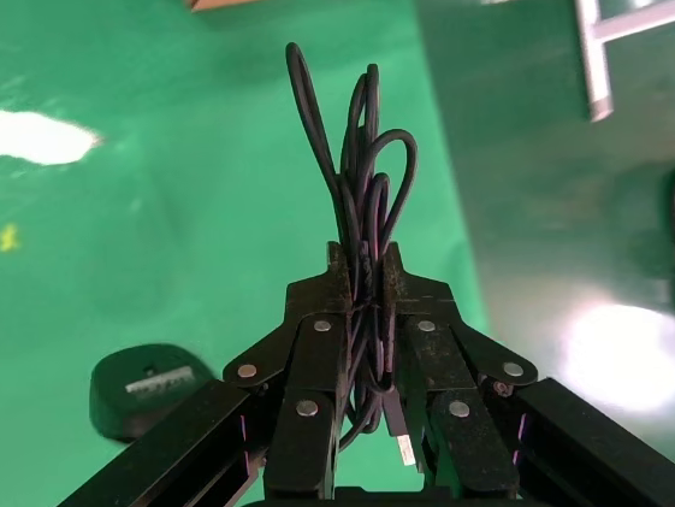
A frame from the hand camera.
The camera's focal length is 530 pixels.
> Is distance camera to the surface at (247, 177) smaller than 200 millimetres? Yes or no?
No
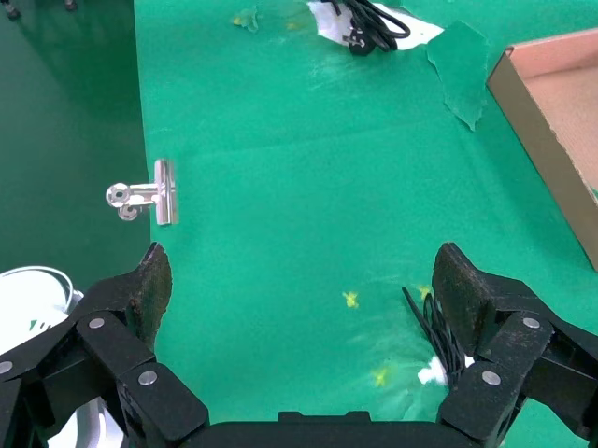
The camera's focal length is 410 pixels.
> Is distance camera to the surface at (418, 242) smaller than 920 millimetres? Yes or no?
Yes
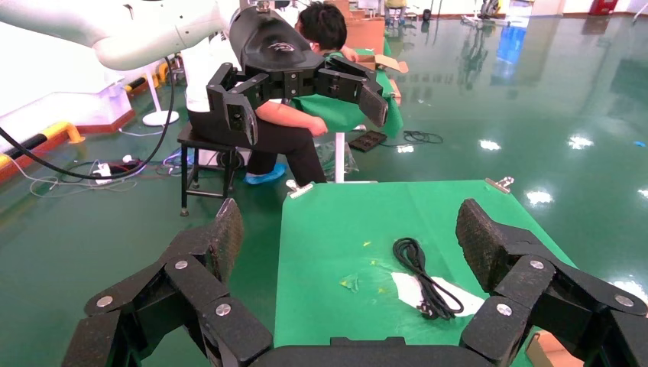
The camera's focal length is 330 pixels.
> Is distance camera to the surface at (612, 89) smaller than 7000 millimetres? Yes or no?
Yes
